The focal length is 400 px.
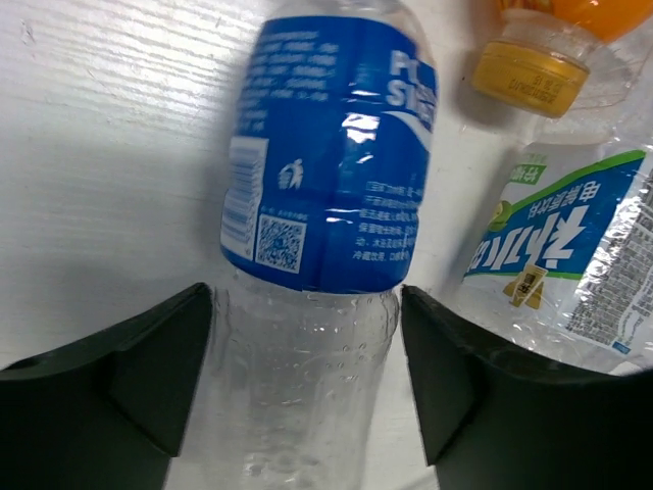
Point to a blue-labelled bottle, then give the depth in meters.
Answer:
(332, 153), 0.098 meters

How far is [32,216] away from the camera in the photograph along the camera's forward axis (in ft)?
0.444

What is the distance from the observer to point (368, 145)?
0.327 ft

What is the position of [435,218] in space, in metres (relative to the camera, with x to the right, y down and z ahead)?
(0.055, -0.014, 0.189)

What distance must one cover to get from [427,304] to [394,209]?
0.032m

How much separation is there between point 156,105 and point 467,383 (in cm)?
13.0

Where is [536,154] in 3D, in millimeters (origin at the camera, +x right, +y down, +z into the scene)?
(95, -41, 173)

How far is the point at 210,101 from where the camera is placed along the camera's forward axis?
14.4cm

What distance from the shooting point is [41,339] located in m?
0.146

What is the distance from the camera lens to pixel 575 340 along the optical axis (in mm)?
150

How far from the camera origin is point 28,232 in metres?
0.136

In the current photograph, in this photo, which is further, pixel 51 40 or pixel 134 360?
pixel 51 40

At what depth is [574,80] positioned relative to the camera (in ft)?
0.487

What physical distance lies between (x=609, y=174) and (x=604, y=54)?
5.1 cm

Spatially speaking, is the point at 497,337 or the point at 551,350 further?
the point at 551,350

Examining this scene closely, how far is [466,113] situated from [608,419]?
160mm

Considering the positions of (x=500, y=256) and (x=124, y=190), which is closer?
(x=124, y=190)

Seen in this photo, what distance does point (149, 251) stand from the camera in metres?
0.151
